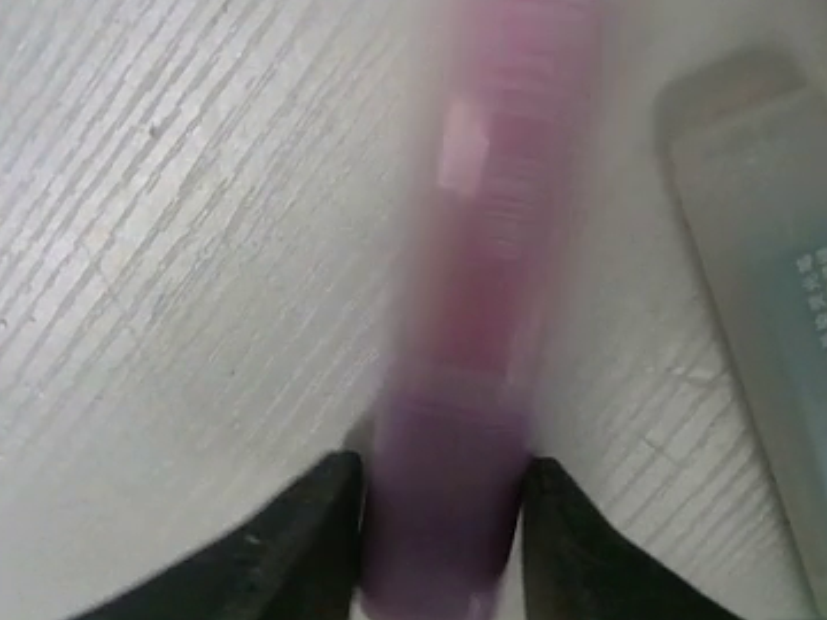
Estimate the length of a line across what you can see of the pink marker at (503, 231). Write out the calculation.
Real size ≈ 2.1 cm
Edges: (423, 217), (561, 241)
Size in the image = √((561 - 423)² + (241 - 217)²) = 140 px
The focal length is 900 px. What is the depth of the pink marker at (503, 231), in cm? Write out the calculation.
Depth = focal length · real size / size in the image = 900 · 2.1 / 140 = 13.5 cm
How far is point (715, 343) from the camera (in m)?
0.142
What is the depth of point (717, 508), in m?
0.152
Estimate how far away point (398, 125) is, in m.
0.131
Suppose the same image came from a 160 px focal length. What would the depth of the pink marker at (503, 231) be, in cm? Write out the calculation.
Depth = focal length · real size / size in the image = 160 · 2.1 / 140 = 2.4 cm
